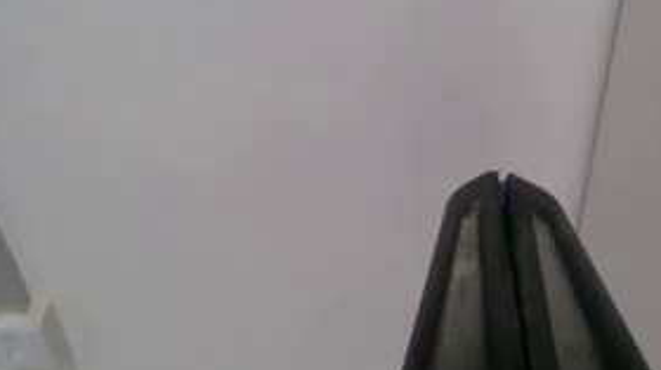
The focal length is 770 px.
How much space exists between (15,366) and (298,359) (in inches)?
12.22

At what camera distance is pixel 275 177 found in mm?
745

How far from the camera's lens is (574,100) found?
66.9 cm

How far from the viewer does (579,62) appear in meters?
0.65

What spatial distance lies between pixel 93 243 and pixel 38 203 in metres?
0.06

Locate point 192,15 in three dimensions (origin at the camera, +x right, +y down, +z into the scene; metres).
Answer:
(-0.110, -0.138, 0.655)

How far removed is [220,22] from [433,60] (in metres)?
0.18

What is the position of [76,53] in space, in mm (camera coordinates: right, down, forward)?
(-209, -110, 683)

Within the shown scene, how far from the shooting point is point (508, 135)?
69.6 centimetres

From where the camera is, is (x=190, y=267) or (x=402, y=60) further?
(x=190, y=267)

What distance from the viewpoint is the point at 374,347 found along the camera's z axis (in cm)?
87.8

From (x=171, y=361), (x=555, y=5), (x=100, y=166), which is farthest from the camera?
(x=171, y=361)

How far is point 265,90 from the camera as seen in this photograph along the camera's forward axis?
27.18 inches

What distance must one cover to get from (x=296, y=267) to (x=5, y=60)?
1.068ft

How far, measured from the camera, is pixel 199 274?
82.3cm

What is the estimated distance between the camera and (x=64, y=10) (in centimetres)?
66.2

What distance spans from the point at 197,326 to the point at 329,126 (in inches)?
12.00

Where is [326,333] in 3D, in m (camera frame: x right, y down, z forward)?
(-0.003, 0.168, 0.869)

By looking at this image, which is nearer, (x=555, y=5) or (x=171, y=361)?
(x=555, y=5)

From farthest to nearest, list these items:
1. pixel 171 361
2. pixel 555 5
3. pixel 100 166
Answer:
pixel 171 361 → pixel 100 166 → pixel 555 5

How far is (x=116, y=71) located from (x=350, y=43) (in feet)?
0.66

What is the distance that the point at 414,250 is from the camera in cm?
78.1
